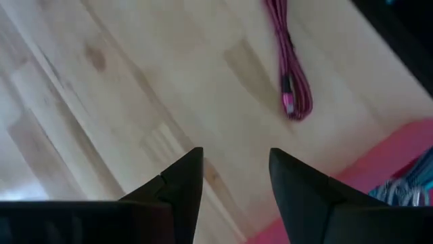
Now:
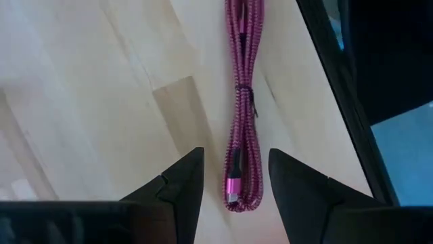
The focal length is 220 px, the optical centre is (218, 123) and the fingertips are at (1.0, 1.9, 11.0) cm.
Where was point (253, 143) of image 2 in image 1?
[297, 70]
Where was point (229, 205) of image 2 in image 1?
[289, 115]
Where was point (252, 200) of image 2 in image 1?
[306, 109]
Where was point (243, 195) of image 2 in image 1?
[299, 107]
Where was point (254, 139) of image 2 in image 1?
[297, 66]
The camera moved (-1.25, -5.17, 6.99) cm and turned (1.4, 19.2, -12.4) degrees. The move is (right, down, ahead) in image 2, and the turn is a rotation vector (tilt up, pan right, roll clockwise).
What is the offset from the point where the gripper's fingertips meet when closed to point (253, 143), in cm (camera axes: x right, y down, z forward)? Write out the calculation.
Same point in image 1: (297, 70)
Lens distortion: small
Without the rotation = (297, 70) rotated by (-1.4, -19.2, 12.4) degrees = (229, 88)
Shift in y = 88 - 143 = -55 px
Pixels from centre = 88 - 123 = -35 px
Depth = (focal length * move down - pixels from centre * move ahead) / shift = (220 * (-5.17) - (-35) * 6.99) / (-55) = (-1137.4 - (-244.65)) / (-55) = -892.75 / (-55) = 16.2 cm
Right of the camera = (x - centre x) * depth / focal length = (253 - 218) * 16.2 / 220 = 2.6 cm
Down from the camera = (y - centre y) * depth / focal length = (143 - 123) * 16.2 / 220 = 1.5 cm
Offset = (right, down, depth) - fingertips = (2.6, 1.5, 16.2) - (1.0, 1.9, 11.0) = (1.6, -0.4, 5.2) cm
If I closed now, would that point be between the fingertips? no
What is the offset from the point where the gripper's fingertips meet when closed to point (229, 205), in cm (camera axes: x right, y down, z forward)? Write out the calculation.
Same point in image 1: (289, 115)
Lens distortion: small
Without the rotation = (289, 115) rotated by (-1.4, -19.2, 12.4) degrees = (213, 128)
Shift in y = 128 - 205 = -77 px
Pixels from centre = 128 - 123 = 5 px
Depth = (focal length * move down - pixels from centre * move ahead) / shift = (220 * (-5.17) - 5 * 6.99) / (-77) = (-1137.4 - 34.95) / (-77) = -1172.35 / (-77) = 15.2 cm
Right of the camera = (x - centre x) * depth / focal length = (229 - 218) * 15.2 / 220 = 0.8 cm
Down from the camera = (y - centre y) * depth / focal length = (205 - 123) * 15.2 / 220 = 5.7 cm
Offset = (right, down, depth) - fingertips = (0.8, 5.7, 15.2) - (1.0, 1.9, 11.0) = (-0.2, 3.8, 4.2) cm
If I closed now, would that point be between the fingertips? no
